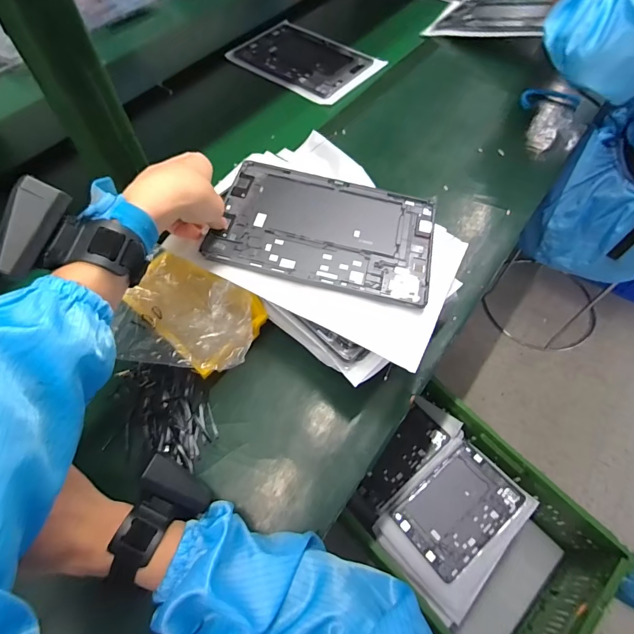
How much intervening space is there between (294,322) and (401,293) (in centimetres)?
12.2

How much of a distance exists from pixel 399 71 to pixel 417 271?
57.3 cm

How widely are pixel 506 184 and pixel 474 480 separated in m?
0.647

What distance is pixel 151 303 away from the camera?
432 millimetres

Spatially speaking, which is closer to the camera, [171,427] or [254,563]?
[254,563]

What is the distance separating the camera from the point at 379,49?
84.4 centimetres

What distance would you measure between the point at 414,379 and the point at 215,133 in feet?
1.814

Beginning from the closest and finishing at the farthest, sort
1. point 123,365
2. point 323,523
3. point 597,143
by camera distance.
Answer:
point 323,523 → point 123,365 → point 597,143

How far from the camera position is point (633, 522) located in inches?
41.28

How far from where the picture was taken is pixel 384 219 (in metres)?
0.480

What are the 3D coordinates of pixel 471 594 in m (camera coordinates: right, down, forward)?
(0.304, 0.548, 0.763)

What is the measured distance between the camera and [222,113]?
0.735m

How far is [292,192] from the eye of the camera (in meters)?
0.495

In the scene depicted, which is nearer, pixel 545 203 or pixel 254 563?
pixel 254 563

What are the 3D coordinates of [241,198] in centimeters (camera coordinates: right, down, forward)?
(-9.3, -14.7, 47.8)

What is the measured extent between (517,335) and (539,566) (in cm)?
67.7

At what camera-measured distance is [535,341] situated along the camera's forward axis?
1282mm

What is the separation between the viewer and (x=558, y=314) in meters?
1.261

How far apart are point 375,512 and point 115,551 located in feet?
2.186

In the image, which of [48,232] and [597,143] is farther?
[597,143]

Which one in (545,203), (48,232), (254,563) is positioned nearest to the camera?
(48,232)

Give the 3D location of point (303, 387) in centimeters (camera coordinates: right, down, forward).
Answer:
(-1.6, 8.4, 46.0)

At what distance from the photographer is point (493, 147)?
2.244 feet
